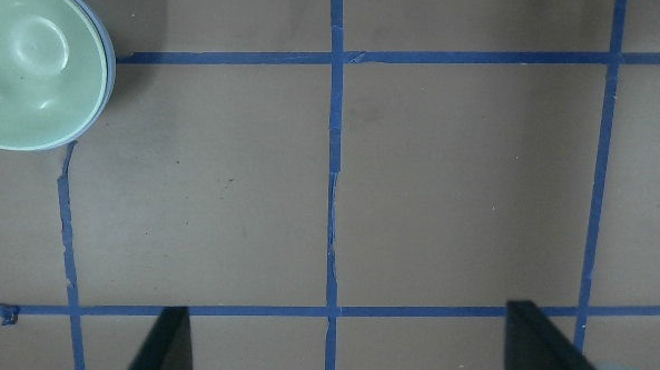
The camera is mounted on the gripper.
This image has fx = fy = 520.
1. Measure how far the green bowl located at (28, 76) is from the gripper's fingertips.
389 mm.
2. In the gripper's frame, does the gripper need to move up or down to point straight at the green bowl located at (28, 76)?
Up.
